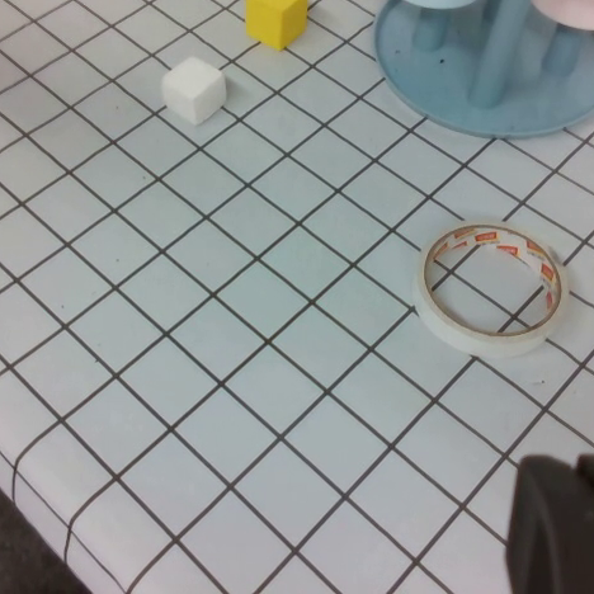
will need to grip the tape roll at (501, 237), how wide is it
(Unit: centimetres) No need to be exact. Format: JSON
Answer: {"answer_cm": 9}
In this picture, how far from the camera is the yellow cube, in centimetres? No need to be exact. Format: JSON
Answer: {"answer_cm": 59}
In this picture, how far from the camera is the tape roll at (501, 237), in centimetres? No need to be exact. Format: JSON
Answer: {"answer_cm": 51}
